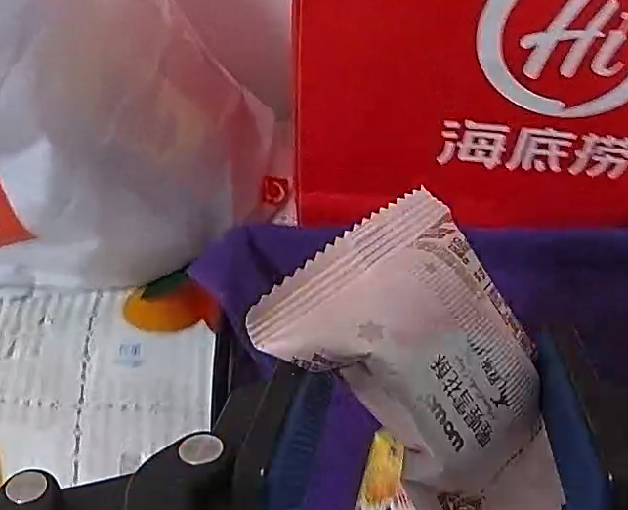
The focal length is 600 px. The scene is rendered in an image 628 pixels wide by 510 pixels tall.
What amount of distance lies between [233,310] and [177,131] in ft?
0.276

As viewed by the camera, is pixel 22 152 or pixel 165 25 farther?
pixel 165 25

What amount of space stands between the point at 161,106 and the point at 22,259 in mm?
100

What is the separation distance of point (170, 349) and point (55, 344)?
65 millimetres

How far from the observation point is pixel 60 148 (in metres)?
0.205

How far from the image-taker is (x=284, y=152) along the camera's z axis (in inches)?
14.00

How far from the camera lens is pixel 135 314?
0.307 meters

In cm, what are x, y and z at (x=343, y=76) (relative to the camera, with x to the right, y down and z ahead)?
(1.1, -7.1, 23.3)

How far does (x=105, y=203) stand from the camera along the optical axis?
0.795ft

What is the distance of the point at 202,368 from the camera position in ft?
0.958

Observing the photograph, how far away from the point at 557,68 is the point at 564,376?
0.173 m

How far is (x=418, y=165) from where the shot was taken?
27.5 centimetres

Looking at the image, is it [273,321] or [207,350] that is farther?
[207,350]

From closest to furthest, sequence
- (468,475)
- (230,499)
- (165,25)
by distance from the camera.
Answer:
(230,499), (468,475), (165,25)

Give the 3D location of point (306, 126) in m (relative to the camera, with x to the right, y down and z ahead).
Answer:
(-0.004, -0.055, 0.257)

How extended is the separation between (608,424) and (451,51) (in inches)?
6.99

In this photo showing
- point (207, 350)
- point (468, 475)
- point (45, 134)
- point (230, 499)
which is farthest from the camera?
point (207, 350)

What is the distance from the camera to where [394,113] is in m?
0.249

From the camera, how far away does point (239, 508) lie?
0.249 feet

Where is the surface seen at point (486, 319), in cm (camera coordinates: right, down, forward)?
(3.1, 1.2, 10.5)

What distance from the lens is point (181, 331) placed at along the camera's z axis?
30.3cm

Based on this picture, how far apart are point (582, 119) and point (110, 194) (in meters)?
0.208

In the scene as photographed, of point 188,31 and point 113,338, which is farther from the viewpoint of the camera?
point 113,338
